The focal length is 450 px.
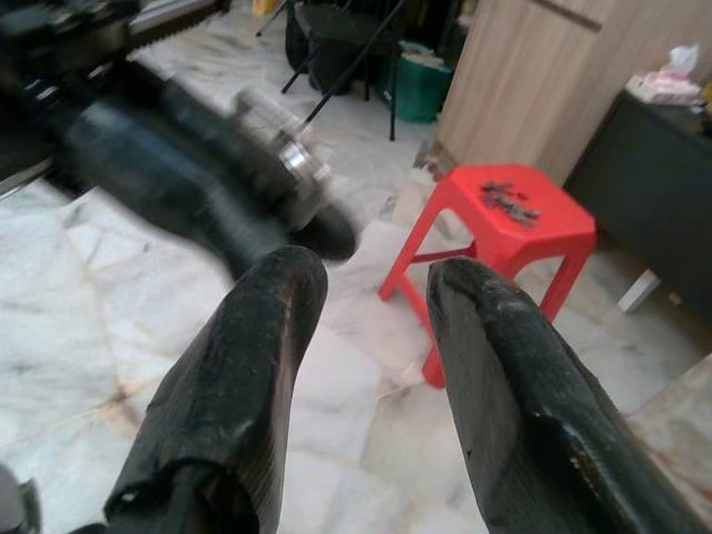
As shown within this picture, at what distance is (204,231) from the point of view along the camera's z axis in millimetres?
118

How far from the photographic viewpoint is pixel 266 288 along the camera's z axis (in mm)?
75

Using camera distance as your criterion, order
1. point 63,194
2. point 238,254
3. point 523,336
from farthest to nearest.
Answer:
point 63,194 > point 238,254 > point 523,336

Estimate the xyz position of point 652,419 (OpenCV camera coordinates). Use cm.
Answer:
(39.9, 21.9, 59.8)

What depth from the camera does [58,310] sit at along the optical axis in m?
1.040

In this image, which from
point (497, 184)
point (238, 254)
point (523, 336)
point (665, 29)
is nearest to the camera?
point (523, 336)

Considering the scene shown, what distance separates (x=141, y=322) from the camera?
3.464ft

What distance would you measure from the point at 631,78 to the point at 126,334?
149.6cm

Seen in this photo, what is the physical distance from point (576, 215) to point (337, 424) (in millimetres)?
682

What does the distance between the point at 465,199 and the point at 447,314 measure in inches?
34.33

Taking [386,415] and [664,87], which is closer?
[386,415]

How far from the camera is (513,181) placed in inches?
39.57

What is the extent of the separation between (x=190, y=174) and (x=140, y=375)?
3.214 ft

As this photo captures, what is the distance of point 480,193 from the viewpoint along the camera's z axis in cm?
93.8

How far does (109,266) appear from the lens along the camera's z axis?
3.812ft

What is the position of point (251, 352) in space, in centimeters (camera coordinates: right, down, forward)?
(-1.4, 1.3, 6.1)

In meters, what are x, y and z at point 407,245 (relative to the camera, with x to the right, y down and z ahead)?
(0.127, -0.033, 1.123)

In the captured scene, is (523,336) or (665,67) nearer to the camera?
(523,336)

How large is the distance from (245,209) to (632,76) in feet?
4.876

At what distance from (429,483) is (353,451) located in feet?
0.558

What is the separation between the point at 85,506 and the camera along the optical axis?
0.776m

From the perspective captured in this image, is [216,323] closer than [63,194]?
Yes

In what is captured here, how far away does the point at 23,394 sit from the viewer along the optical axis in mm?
892
